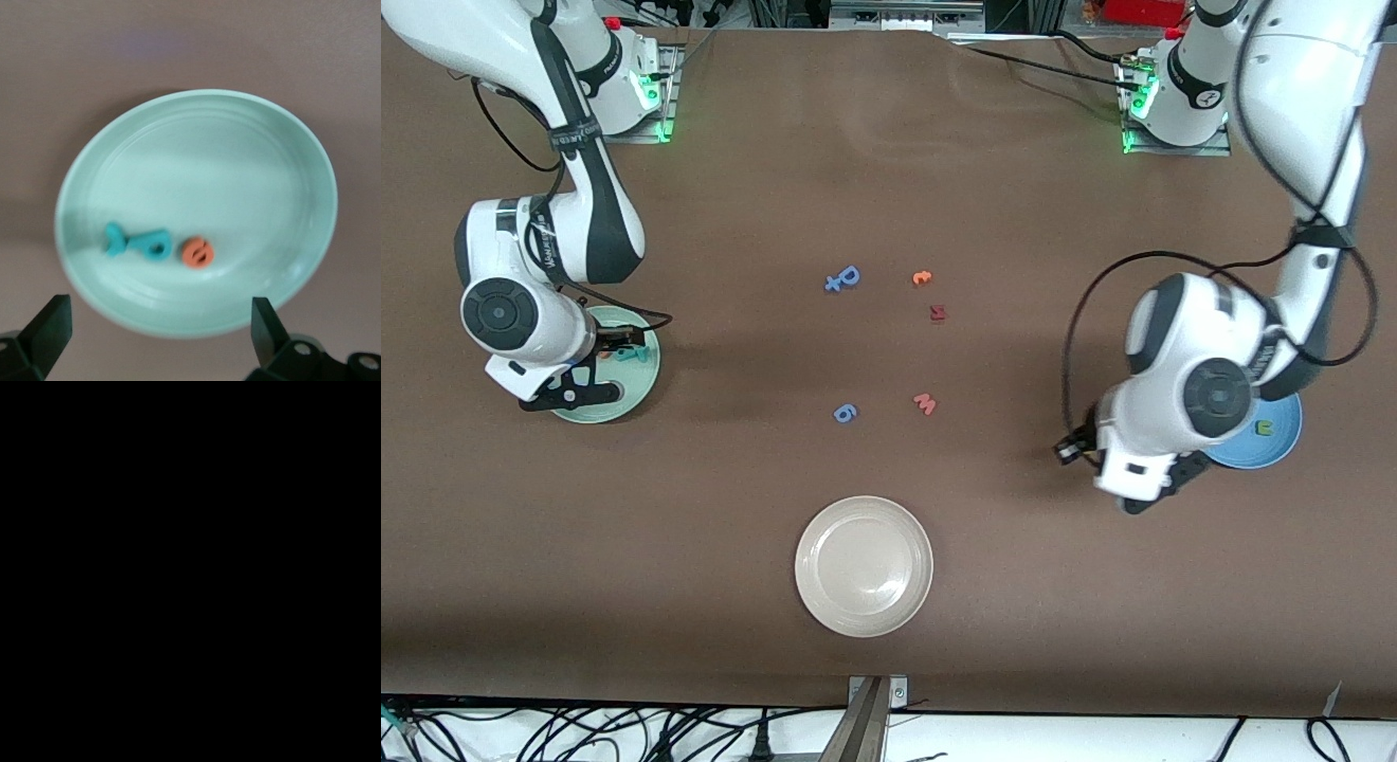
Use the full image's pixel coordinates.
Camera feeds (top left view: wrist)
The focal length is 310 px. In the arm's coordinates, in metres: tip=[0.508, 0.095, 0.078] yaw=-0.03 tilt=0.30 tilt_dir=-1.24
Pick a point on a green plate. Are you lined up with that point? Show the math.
Green plate: at (262, 159)
Spot straight below the gripper: (158, 232)
Gap right in the image ~ 0.076 m
Gap up in the image ~ 0.054 m
Image right, in the arm's axes = (cos(yaw), sin(yaw)) = (cos(-0.03), sin(-0.03)) = (1.000, -0.030)
Image up, in the arm's axes = (-sin(yaw), cos(yaw)) = (0.030, 1.000)
Move = gap right * image right + gap up * image up = 0.076 * (1.000, -0.030) + 0.054 * (0.030, 1.000) = (0.078, 0.052) m
Target = tip + move = (0.508, 0.095) + (0.078, 0.052) = (0.586, 0.147) m
Length of the move = sqrt(0.078**2 + 0.052**2) = 0.094 m
Lined up (within 0.02 m)? 0.094 >= 0.02, so no
